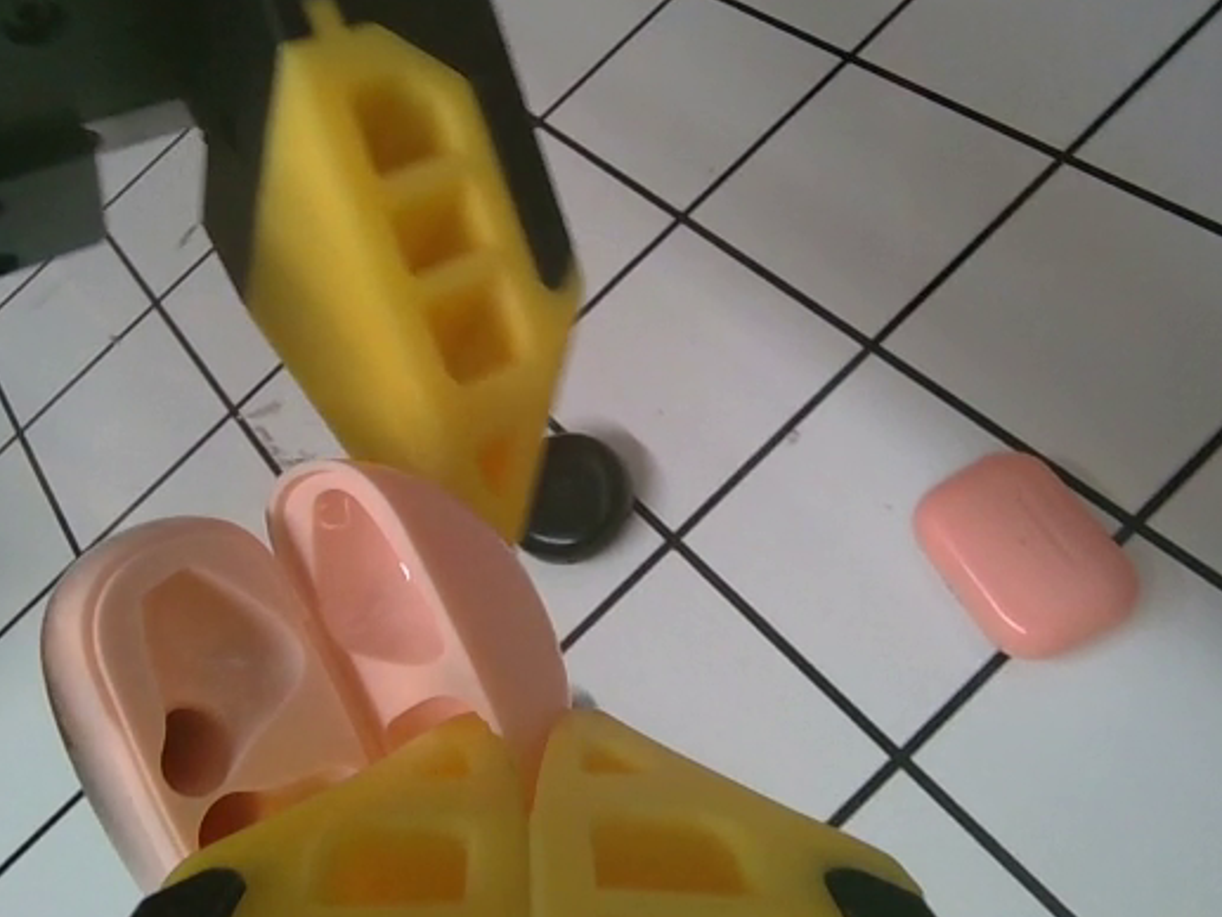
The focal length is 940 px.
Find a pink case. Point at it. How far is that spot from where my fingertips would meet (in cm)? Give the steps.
Where the fingertips would meet: pixel (530, 772), depth ≈ 9.3 cm
Pink case: pixel (230, 677), depth ≈ 8.8 cm
Ahead = object depth - fingertip depth = 8.8 - 9.3 = -0.5 cm
Right of the fingertips ≈ -2.9 cm
Down from the fingertips ≈ -1.1 cm
Straight-line distance = sqrt(ahead^2 + right^2 + down^2) = sqrt((-0.5)^2 + (-2.9)^2 + (-1.1)^2) = 3.1 cm
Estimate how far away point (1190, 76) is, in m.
0.333
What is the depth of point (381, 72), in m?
0.097
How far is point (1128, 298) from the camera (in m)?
0.308
